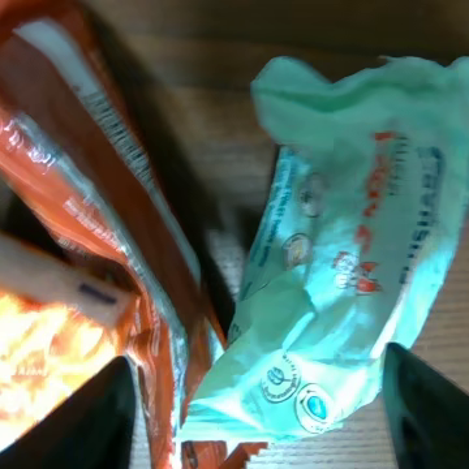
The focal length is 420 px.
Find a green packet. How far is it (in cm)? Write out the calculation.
Location: (378, 132)
Endpoints: (301, 437), (378, 67)
Span in the image = √((378 − 301)² + (437 − 67)²) = 378 px
Real span ≈ 10.3 cm
Distance from the camera = focal length × real span / span in the image = 420 × 10.3 / 378 = 11.4 cm
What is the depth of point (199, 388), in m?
0.108
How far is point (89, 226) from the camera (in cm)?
10.4
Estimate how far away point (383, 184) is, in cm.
11.0
